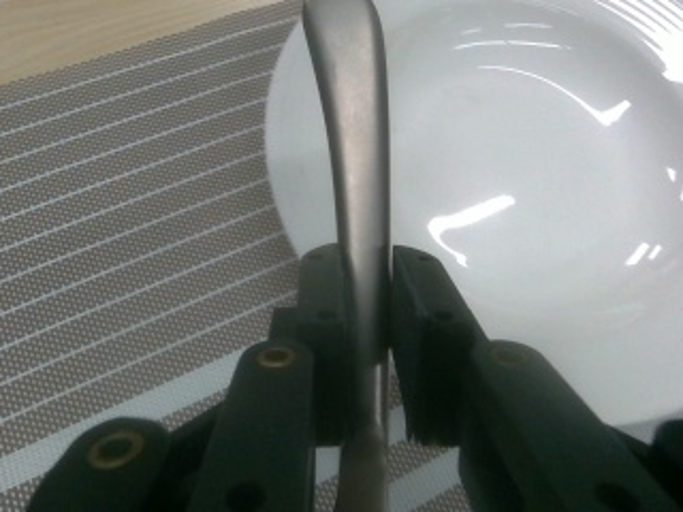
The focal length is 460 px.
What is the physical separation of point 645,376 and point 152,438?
0.544 ft

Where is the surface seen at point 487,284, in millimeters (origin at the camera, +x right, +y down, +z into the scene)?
(59, 12, 189)

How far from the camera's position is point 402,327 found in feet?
0.294

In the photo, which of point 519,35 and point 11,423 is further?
point 519,35

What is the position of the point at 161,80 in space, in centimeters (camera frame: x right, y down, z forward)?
(-8.1, -7.9, 20.5)

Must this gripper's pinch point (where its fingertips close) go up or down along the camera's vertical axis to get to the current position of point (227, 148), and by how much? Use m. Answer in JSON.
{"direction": "up", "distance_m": 0.054}

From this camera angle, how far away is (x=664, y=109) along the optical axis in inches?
8.26

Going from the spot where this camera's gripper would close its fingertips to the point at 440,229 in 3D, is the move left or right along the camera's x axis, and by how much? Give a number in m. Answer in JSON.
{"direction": "right", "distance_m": 0.036}

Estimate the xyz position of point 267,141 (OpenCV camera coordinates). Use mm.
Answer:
(-27, -41, 166)

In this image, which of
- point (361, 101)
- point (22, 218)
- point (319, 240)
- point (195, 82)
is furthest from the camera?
point (195, 82)

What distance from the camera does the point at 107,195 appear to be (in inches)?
7.38

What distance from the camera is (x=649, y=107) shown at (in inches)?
8.35

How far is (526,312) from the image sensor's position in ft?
0.605

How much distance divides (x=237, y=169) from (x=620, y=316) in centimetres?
16.3

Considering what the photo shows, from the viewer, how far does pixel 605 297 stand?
0.618 feet

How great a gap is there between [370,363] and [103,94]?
0.178m

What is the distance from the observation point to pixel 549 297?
0.189 m

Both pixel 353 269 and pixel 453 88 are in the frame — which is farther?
pixel 453 88

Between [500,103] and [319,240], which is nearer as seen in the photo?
[319,240]

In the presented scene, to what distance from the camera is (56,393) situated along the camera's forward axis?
0.164 metres

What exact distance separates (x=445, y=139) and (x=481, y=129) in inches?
0.72

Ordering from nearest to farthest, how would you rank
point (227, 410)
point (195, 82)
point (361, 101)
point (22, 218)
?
point (227, 410)
point (361, 101)
point (22, 218)
point (195, 82)

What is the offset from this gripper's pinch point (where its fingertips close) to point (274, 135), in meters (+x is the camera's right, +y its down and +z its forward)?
(-0.029, -0.052, 0.054)

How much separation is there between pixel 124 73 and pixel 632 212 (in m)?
0.232

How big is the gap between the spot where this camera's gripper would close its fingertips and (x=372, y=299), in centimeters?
1.7

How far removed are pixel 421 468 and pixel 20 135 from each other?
0.694 ft

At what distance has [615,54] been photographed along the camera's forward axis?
0.700ft
